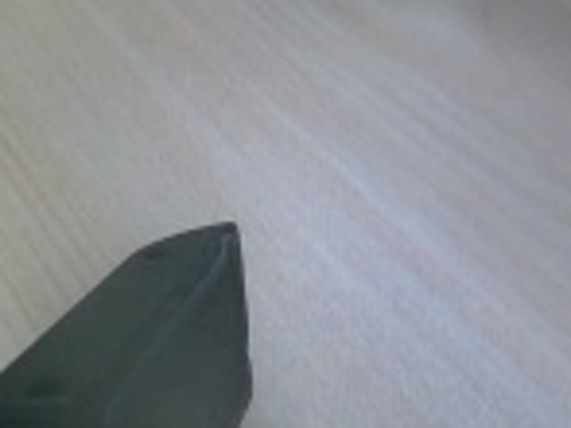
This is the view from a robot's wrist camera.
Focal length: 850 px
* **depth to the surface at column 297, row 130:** 15.3 centimetres
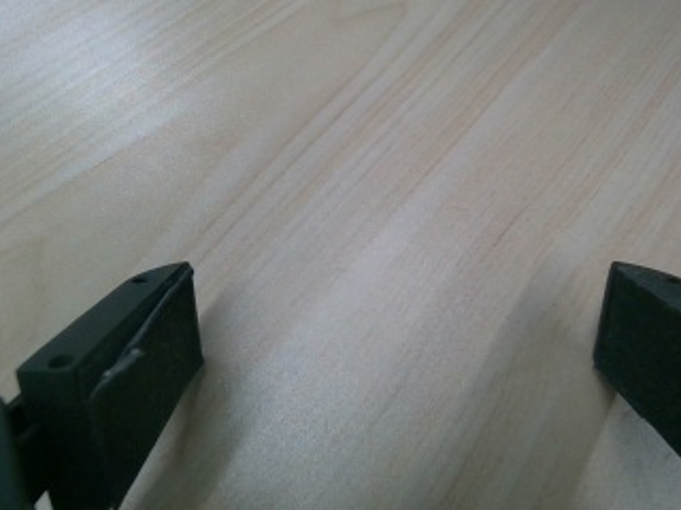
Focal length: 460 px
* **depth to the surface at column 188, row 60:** 14.7 centimetres
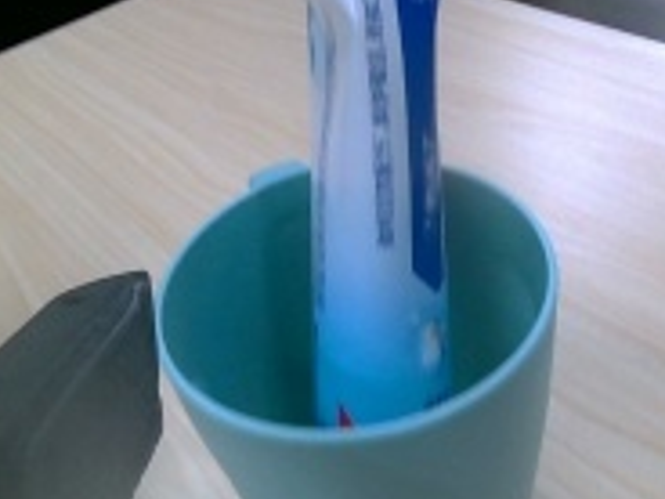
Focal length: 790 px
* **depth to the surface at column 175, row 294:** 17.8 centimetres
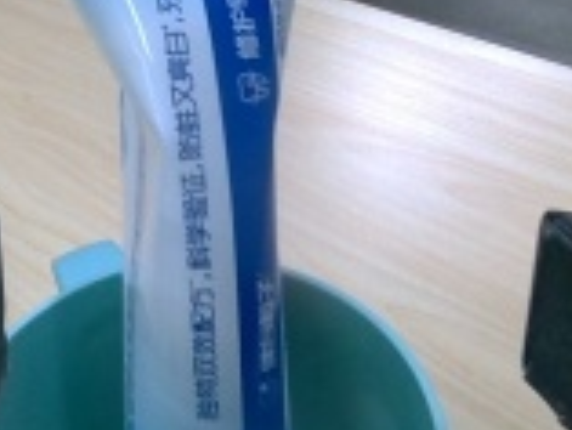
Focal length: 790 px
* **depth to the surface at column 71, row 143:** 37.4 centimetres
